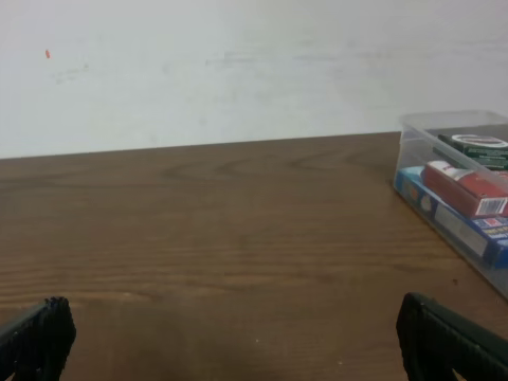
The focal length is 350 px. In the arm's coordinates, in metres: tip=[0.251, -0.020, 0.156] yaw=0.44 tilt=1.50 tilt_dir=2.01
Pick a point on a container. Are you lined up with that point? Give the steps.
Container: pixel (505, 236)
Where the gripper would land, going straight down: below the image
Gap right in the image ≈ 0.254 m
Gap up in the image ≈ 0.182 m
Image right, in the arm's axes = (cos(yaw), sin(yaw)) = (cos(0.44), sin(0.44)) = (0.905, 0.426)
Image up, in the arm's axes = (-sin(yaw), cos(yaw)) = (-0.426, 0.905)
Move = gap right × image right + gap up × image up = 0.254 × (0.905, 0.426) + 0.182 × (-0.426, 0.905) = (0.152, 0.273) m
New position = tip + move = (0.251, -0.020) + (0.152, 0.273) = (0.403, 0.253) m
Distance to move = √(0.152² + 0.273²) = 0.312 m
Lined up (within 0.02 m)? 0.312 ≥ 0.02, so no
